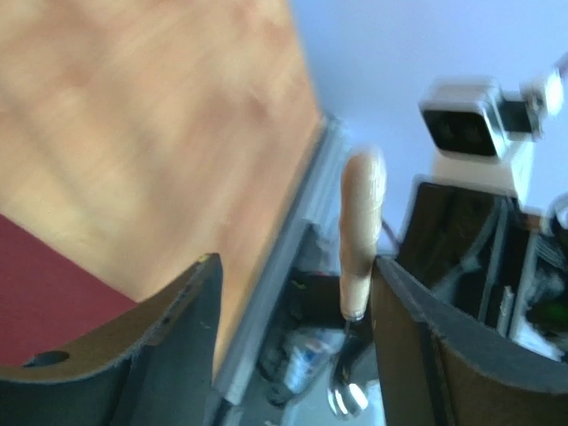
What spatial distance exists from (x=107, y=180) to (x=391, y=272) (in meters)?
0.221

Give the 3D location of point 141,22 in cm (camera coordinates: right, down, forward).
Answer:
(-9.5, -12.8, 32.8)

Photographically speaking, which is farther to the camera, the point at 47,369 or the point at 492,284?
the point at 492,284

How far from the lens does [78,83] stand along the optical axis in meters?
0.279

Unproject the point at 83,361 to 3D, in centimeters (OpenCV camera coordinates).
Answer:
(-2.8, 2.1, 7.0)

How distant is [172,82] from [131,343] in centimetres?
30.7

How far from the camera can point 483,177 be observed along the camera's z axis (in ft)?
0.910

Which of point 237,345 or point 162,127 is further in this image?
point 237,345

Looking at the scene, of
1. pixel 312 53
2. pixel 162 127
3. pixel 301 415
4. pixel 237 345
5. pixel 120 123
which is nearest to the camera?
pixel 120 123

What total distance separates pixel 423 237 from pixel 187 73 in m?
0.220

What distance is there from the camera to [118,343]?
0.267ft

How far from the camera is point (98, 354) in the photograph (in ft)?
0.247

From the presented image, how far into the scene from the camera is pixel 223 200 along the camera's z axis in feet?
1.386

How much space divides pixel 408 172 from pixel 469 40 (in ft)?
0.797

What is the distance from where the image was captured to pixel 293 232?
0.554 m

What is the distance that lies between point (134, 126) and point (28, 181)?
0.289ft

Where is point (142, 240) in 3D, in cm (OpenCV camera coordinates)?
(-9.4, 1.8, 32.8)

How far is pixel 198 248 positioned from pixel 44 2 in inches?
7.79

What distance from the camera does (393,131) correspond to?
71.8 cm

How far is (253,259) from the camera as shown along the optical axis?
1.548 ft

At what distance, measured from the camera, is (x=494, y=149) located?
267mm

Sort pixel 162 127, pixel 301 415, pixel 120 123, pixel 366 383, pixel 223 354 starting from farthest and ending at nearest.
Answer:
pixel 301 415
pixel 223 354
pixel 162 127
pixel 120 123
pixel 366 383

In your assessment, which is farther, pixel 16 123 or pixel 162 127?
pixel 162 127
